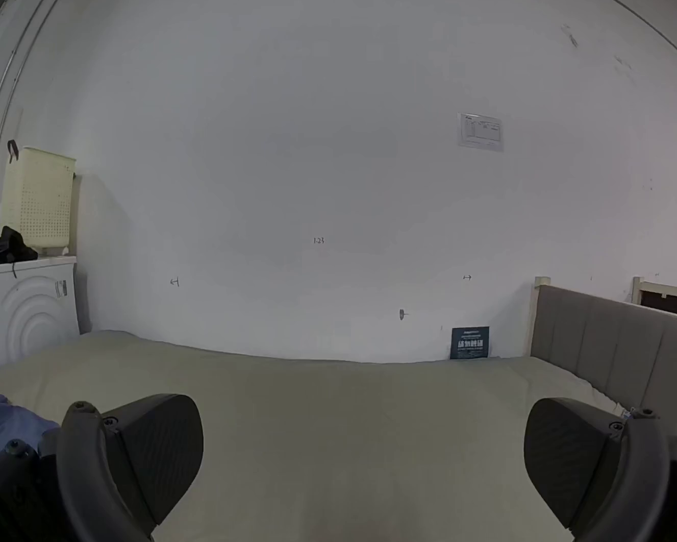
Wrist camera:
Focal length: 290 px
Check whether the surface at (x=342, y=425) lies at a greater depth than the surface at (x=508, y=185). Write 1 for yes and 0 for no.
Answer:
0
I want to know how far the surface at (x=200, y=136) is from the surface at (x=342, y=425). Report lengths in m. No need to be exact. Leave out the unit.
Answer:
1.23
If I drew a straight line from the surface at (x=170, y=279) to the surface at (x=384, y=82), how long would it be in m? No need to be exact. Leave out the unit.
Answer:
1.27
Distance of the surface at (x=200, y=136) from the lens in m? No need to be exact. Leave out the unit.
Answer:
1.10
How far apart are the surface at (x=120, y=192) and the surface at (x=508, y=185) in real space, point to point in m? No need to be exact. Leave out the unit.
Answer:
1.82
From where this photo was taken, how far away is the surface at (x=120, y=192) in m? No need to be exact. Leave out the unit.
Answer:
1.14
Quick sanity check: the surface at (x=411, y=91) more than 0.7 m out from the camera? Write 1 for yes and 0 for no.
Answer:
1
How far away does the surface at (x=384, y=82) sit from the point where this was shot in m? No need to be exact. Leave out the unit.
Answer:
1.06
